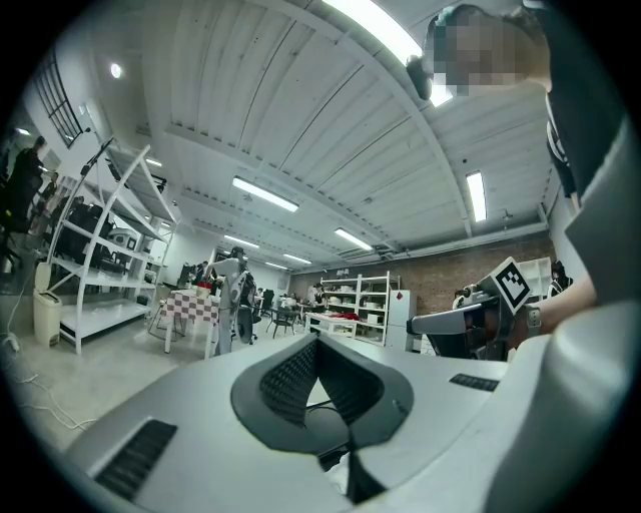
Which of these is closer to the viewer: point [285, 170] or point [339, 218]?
It looks like point [285, 170] is nearer.

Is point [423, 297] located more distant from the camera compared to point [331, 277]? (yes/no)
No.

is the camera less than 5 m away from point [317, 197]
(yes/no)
Yes.

